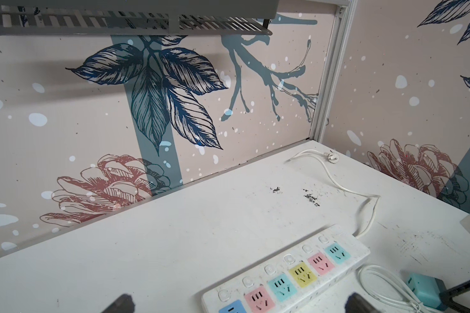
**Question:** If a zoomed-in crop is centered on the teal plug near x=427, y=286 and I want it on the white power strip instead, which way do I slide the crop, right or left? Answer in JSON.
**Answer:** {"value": "left"}

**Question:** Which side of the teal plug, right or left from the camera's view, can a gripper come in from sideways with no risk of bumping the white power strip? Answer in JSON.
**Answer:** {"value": "right"}

